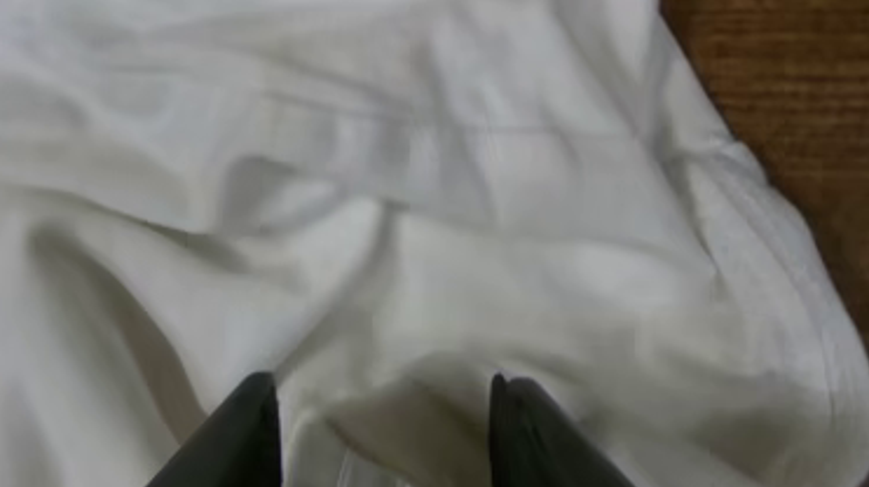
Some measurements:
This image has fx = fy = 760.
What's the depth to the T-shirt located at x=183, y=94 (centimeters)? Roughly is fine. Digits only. 14
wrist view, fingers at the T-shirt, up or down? up
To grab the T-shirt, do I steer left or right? left
